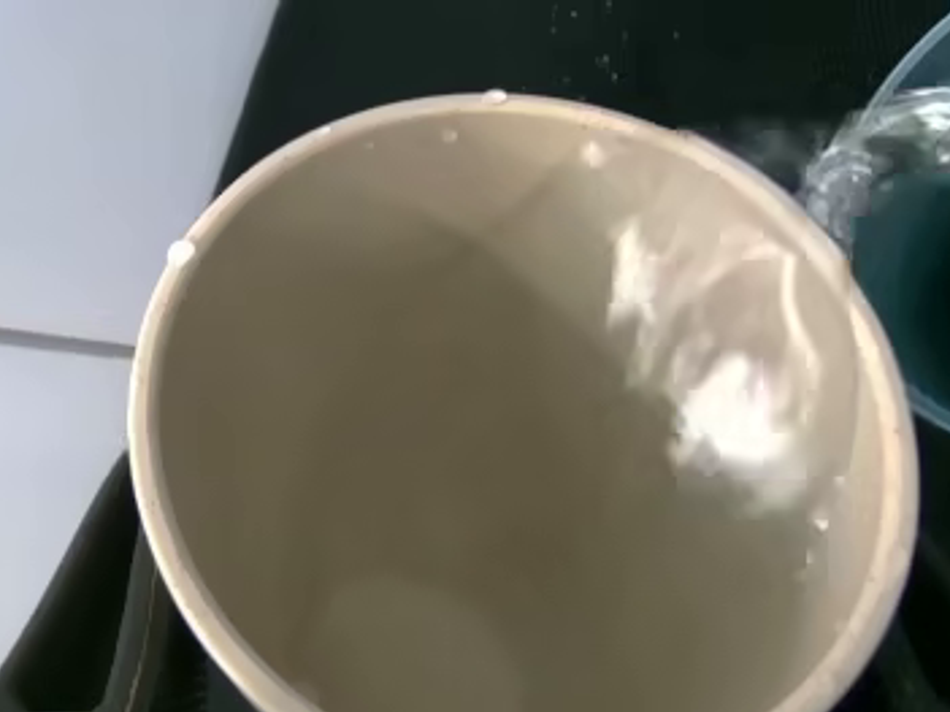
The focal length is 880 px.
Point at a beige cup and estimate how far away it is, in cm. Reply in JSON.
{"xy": [534, 364], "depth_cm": 12.2}
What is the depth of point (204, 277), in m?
0.087
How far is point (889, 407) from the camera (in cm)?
8.0
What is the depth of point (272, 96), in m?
0.402
